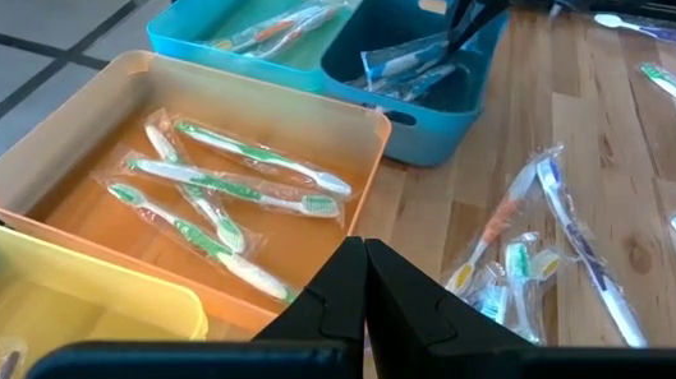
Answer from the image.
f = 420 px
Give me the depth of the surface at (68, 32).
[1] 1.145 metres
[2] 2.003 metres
2
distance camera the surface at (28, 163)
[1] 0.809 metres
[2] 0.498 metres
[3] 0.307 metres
3
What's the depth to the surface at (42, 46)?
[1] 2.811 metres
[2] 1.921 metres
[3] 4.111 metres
2
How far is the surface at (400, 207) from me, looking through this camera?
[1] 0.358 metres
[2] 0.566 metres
1
